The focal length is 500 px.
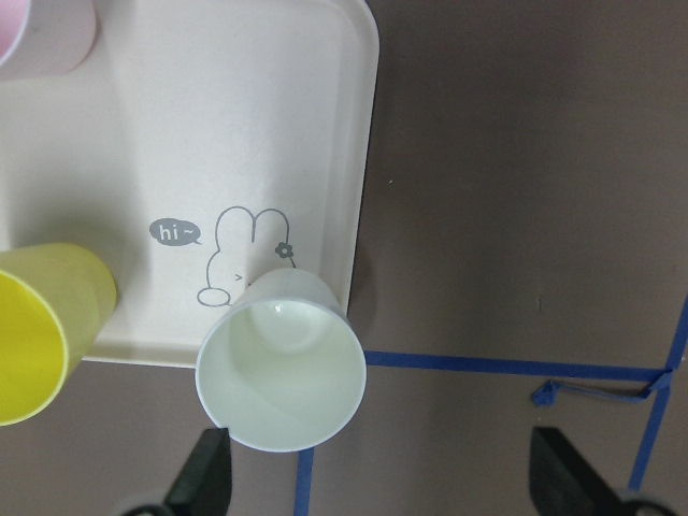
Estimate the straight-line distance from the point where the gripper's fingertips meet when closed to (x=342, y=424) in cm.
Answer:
7.6

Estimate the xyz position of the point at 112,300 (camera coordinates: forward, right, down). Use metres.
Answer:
(0.284, -0.133, 0.023)

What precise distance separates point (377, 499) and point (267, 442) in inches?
5.97

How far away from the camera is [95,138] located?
0.273 metres

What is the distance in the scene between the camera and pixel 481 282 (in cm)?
31.1

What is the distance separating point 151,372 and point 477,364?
0.209m

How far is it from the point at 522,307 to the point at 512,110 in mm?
122

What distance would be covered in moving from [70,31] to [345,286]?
7.36 inches

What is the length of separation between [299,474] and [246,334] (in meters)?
0.111

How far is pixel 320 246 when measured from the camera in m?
0.297

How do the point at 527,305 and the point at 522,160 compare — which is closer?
the point at 522,160

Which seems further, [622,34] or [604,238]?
[604,238]

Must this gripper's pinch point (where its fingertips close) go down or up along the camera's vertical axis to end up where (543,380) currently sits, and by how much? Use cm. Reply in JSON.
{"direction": "down", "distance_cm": 2.2}

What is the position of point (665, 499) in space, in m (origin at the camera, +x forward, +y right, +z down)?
(0.364, 0.235, 0.176)

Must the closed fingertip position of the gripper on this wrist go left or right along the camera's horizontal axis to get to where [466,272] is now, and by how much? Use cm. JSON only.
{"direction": "right", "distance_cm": 6.1}

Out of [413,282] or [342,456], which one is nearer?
[413,282]

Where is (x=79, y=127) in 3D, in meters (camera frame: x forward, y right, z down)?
(0.271, -0.146, -0.072)

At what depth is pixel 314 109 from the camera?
0.276 metres

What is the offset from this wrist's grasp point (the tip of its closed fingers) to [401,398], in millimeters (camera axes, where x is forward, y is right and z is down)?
(169, 24, 34)

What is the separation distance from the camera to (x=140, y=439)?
325mm

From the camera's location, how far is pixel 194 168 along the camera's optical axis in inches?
11.05

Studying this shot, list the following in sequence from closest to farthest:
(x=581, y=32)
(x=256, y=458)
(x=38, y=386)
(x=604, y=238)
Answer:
1. (x=38, y=386)
2. (x=581, y=32)
3. (x=604, y=238)
4. (x=256, y=458)

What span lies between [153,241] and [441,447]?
0.231 meters

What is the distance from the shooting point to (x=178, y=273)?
296 millimetres

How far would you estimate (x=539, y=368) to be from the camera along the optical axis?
0.329 meters

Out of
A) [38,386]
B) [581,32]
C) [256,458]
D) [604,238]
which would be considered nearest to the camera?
[38,386]

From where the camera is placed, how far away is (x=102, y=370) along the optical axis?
1.020ft
